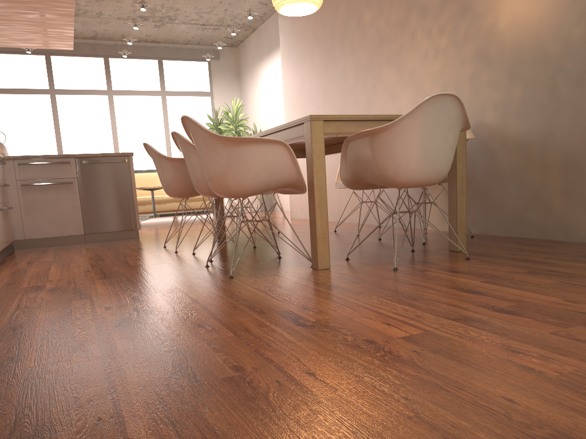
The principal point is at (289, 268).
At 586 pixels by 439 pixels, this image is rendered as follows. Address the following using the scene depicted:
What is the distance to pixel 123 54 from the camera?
29.6 ft

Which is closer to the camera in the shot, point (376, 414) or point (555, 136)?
point (376, 414)

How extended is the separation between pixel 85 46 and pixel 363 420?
10379mm

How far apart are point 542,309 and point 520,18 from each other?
101 inches

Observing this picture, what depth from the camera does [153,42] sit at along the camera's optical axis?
9943mm

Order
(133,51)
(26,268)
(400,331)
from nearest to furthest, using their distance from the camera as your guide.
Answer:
(400,331)
(26,268)
(133,51)

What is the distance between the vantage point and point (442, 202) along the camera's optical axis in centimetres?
429

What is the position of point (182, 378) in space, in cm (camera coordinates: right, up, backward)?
(-27, -28, -126)

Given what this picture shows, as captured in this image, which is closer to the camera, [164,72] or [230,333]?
[230,333]

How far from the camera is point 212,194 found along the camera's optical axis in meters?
3.38

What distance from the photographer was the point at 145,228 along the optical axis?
6812mm

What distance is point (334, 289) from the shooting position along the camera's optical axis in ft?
7.25

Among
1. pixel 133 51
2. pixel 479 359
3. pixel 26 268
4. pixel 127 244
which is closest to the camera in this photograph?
pixel 479 359

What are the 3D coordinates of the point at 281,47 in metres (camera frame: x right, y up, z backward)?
(-0.11, 3.03, -6.91)

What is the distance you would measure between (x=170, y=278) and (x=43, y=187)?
296 cm

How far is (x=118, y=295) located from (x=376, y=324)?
1302 mm

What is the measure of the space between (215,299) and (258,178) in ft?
2.67

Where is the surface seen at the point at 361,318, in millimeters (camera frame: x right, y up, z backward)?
(244, -170, -1712)

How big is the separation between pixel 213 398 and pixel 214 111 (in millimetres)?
10228

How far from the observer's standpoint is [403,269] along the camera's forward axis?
2.59 m

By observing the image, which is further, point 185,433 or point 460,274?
point 460,274

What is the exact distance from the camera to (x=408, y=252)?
3.16 metres

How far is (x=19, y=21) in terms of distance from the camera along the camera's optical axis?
6.12 meters
